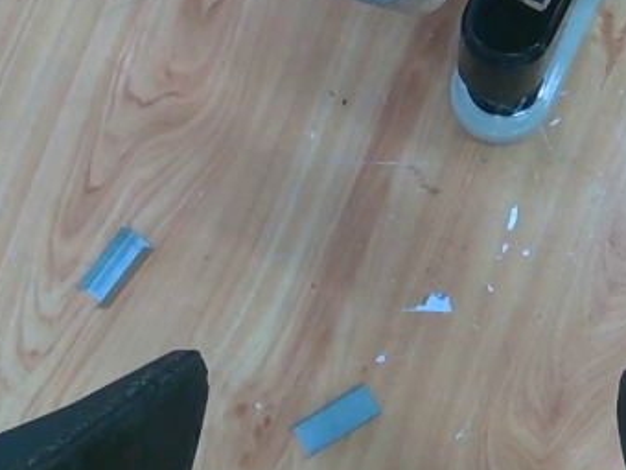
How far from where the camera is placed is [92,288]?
0.993 feet

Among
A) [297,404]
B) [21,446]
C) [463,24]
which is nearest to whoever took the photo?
[21,446]

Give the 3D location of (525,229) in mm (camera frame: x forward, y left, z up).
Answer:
(254, -77, 2)

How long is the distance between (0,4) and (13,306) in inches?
5.09

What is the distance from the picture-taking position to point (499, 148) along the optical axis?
0.26 meters

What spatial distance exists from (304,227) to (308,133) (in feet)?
0.12

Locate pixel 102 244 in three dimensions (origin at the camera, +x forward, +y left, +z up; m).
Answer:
(0.304, 0.084, -0.004)

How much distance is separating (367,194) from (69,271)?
0.418 feet

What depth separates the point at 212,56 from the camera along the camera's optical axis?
30.0 centimetres

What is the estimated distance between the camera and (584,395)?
0.24m

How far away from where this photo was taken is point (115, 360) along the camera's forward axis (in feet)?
0.97

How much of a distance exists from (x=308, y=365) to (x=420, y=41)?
13.0 centimetres

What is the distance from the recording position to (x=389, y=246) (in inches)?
10.58

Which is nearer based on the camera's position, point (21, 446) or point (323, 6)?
point (21, 446)

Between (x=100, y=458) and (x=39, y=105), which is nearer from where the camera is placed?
(x=100, y=458)

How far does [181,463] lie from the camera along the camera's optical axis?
0.455 ft

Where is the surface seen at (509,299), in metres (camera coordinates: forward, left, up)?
(0.253, -0.071, -0.023)

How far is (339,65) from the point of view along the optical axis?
0.28 m

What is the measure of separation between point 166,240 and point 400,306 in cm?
9.8

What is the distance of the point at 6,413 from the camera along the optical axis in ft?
1.01

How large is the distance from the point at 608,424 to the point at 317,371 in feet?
0.35

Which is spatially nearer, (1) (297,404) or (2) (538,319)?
(2) (538,319)

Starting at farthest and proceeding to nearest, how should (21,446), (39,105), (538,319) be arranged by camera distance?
(39,105), (538,319), (21,446)
